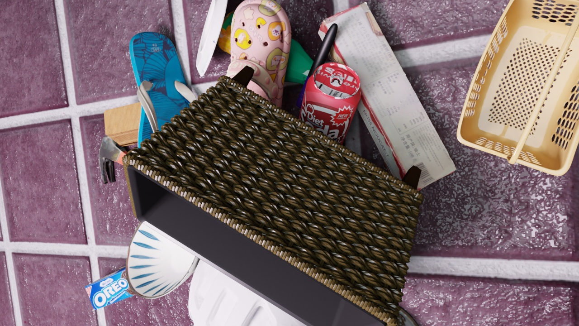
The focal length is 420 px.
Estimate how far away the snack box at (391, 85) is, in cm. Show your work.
Opposite edges: (337, 13), (431, 184)
Actual size ≈ 27.8 cm
Size in pixels = sqrt((431 - 337)^2 + (184 - 13)^2) = 195 px
Distance from the camera = focal length * actual size / size in pixels = 420 * 27.8 / 195 = 59.9 cm
